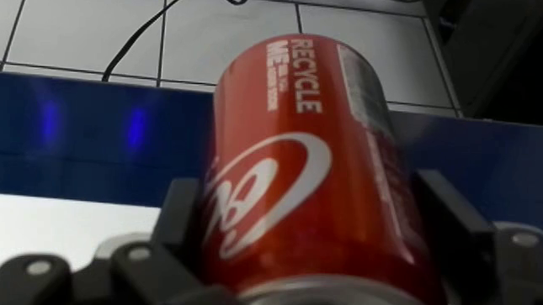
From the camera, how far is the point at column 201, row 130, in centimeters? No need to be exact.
29 cm
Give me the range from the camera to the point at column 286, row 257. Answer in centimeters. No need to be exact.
13 cm
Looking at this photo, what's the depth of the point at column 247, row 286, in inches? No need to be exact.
5 in
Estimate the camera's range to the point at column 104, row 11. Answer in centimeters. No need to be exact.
86 cm
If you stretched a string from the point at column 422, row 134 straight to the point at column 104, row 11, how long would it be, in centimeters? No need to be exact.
65 cm
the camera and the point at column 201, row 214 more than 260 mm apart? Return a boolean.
False
